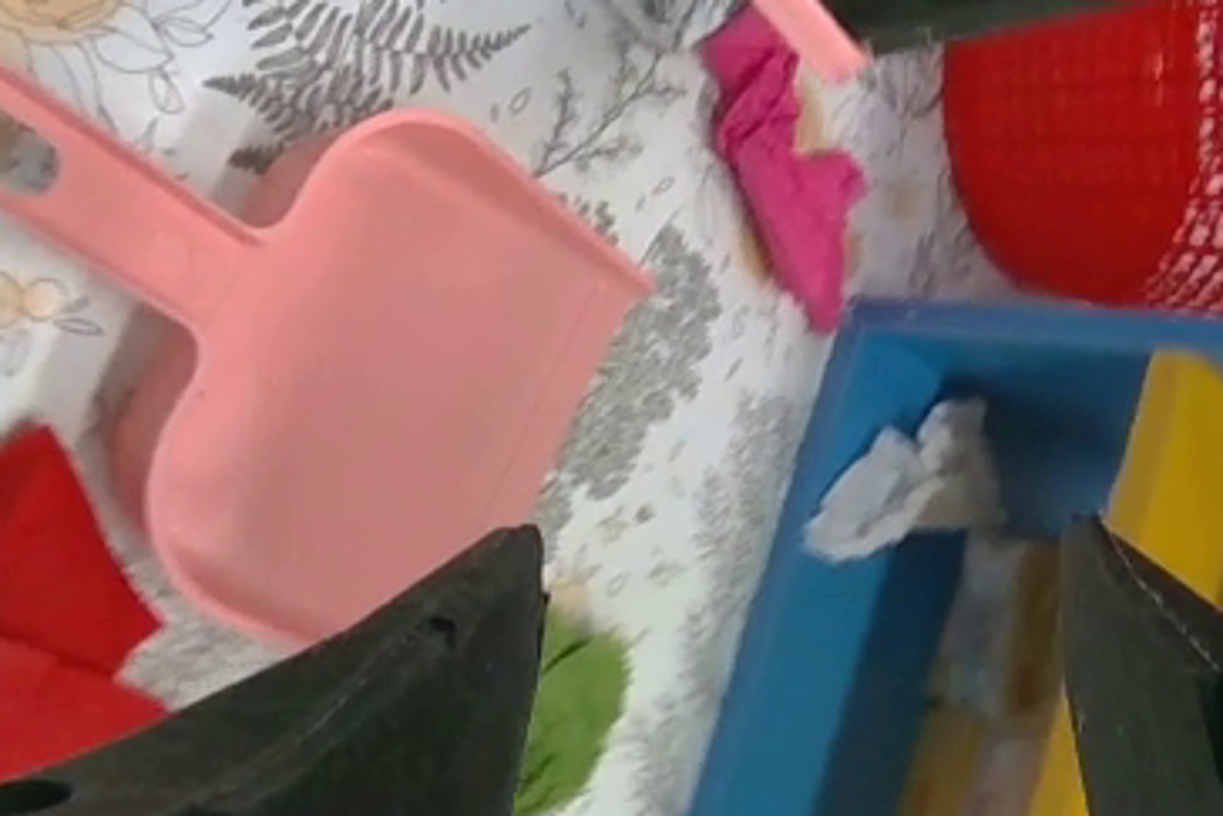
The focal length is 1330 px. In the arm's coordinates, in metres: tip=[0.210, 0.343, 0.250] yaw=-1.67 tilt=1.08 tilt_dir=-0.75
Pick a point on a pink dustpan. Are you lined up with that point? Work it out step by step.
Pink dustpan: pixel (357, 397)
Where the gripper would land if it went straight down: (58, 395)
Offset right in the picture: about 0.074 m
Offset up in the picture: about -0.007 m
Picture right, in the arm's axes = (cos(yaw), sin(yaw)) = (cos(-1.67), sin(-1.67)) = (-0.099, -0.995)
Picture up, in the arm's axes = (-sin(yaw), cos(yaw)) = (0.995, -0.099)
Move = offset right * picture right + offset up * picture up = 0.074 * (-0.099, -0.995) + (-0.007) * (0.995, -0.099) = (-0.014, -0.073) m
Goal = tip + move = (0.210, 0.343) + (-0.014, -0.073) = (0.196, 0.270) m
Length of the move = sqrt((-0.014)^2 + (-0.073)^2) = 0.074 m
Lined up (within 0.02 m)? 0.074 >= 0.02, so no
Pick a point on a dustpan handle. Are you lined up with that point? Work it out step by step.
Dustpan handle: pixel (105, 209)
Where the gripper would land if it went straight down: (58, 395)
Offset right in the picture: about 0.001 m
Offset up in the picture: about 0.042 m
Picture right, in the arm's axes = (cos(yaw), sin(yaw)) = (cos(-1.67), sin(-1.67)) = (-0.099, -0.995)
Picture up, in the arm's axes = (-sin(yaw), cos(yaw)) = (0.995, -0.099)
Move = offset right * picture right + offset up * picture up = 0.001 * (-0.099, -0.995) + 0.042 * (0.995, -0.099) = (0.042, -0.005) m
Goal = tip + move = (0.210, 0.343) + (0.042, -0.005) = (0.252, 0.338) m
Length of the move = sqrt(0.042^2 + (-0.005)^2) = 0.042 m
Lined up (within 0.02 m)? 0.042 >= 0.02, so no
